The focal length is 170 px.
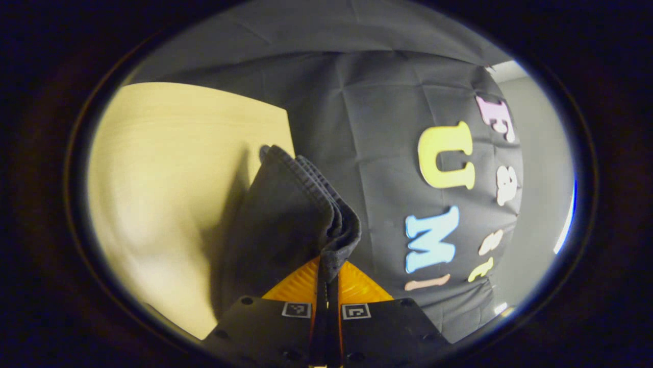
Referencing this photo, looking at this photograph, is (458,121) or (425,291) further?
(425,291)

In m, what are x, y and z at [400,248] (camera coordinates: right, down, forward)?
(0.295, 0.272, 0.569)

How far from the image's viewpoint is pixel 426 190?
1.597ft

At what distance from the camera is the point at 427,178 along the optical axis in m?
0.476

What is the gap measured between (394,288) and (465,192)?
26.06 inches

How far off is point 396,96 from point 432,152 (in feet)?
0.770

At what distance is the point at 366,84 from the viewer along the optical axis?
1.315ft

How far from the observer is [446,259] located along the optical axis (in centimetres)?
56.9

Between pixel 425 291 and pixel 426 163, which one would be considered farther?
pixel 425 291

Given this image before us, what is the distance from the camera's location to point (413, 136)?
43.9cm

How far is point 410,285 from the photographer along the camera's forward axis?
664 mm

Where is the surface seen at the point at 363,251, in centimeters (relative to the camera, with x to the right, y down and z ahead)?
(14.6, 28.6, 59.4)

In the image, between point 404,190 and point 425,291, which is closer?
point 404,190

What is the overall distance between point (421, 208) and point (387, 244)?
19.9 centimetres

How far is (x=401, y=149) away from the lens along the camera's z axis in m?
0.458

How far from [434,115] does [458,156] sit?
0.186 m

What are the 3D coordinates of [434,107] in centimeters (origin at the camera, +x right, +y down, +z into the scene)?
(35.7, -30.6, 39.2)

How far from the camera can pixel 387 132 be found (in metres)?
0.446

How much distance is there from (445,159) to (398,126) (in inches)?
8.35

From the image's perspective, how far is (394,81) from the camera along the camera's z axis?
1.254 ft

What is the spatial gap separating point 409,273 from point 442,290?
0.462 metres
